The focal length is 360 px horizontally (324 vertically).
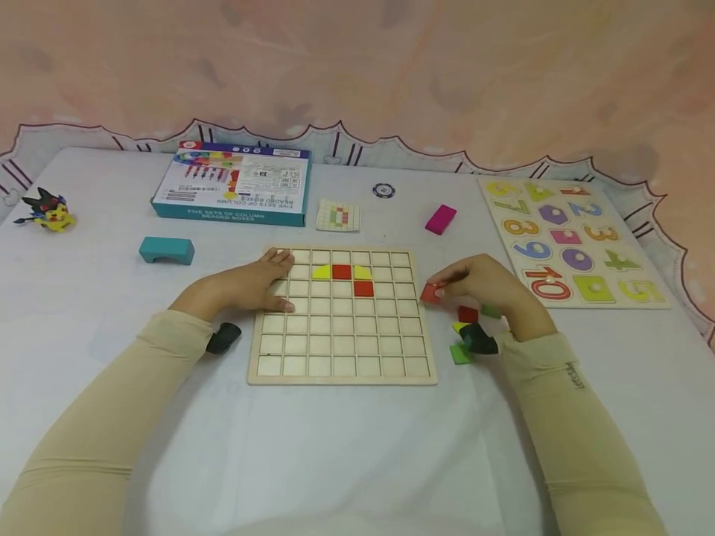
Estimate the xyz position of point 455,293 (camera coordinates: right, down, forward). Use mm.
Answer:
(118, 34, 440)

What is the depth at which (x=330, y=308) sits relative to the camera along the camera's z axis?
47.3cm

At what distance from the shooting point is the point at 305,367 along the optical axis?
1.380 ft

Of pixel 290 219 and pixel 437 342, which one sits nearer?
pixel 437 342

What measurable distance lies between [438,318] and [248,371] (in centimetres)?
25.4

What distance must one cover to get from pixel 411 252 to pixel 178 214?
0.355 metres

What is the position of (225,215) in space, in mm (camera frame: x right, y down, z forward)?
(-200, -87, 528)

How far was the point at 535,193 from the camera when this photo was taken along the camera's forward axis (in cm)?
66.4

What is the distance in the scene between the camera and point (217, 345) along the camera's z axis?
0.398m

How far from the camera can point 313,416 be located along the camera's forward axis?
391mm

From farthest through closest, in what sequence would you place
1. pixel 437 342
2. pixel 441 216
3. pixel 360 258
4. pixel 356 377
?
pixel 441 216 > pixel 360 258 > pixel 437 342 > pixel 356 377

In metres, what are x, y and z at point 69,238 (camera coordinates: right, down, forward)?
(-0.407, -0.046, 0.483)

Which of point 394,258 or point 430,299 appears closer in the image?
point 430,299

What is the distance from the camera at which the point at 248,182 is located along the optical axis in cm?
55.1

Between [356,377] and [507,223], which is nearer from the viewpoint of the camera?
[356,377]

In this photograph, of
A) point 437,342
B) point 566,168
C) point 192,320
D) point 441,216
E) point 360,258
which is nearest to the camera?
point 192,320

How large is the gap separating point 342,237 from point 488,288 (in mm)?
233

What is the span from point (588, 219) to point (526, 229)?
4.92 inches

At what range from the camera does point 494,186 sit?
0.665 meters

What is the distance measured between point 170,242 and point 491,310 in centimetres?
44.3

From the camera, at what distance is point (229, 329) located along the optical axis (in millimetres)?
414

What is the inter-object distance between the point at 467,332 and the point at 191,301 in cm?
31.6

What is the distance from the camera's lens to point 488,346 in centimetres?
42.1
